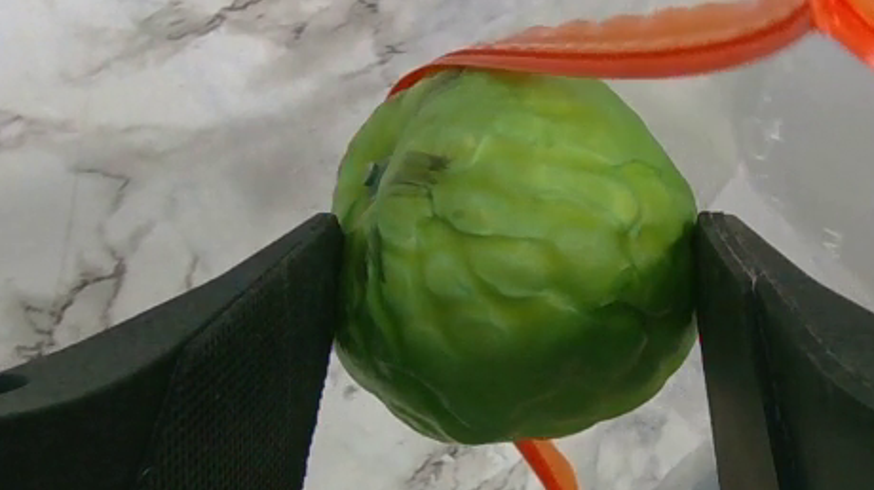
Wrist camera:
Query: How much jaw opening does the food at (513, 204) require?
Result: I'd estimate 5.6 centimetres.
Query: Tell me how far into the scene the food at (513, 204) sits, measured from the camera.
Result: Its depth is about 12.2 centimetres.
